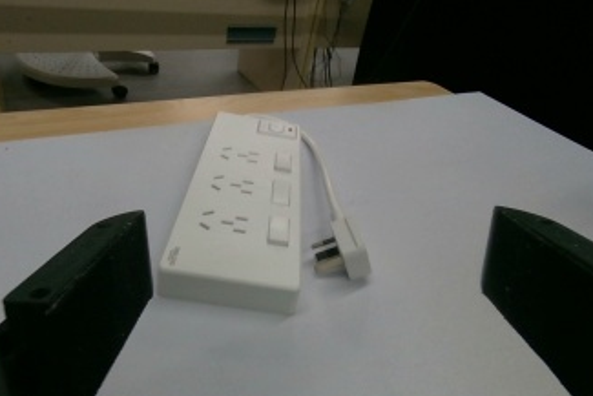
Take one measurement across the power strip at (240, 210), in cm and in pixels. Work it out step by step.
True size ≈ 8.4 cm
Edge pixels: (183, 202), (300, 220)
Apparent size = √((300 − 183)² + (220 − 202)²) = 118 px
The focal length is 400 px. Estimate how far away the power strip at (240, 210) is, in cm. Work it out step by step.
Distance from the camera = focal length × true size / apparent size = 400 × 8.4 / 118 = 28.5 cm
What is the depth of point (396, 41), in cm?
131.2
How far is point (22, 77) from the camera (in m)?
1.833
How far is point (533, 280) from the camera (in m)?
0.082
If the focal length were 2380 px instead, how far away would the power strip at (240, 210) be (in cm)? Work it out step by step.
Distance from the camera = focal length × true size / apparent size = 2380 × 8.4 / 118 = 169.4 cm
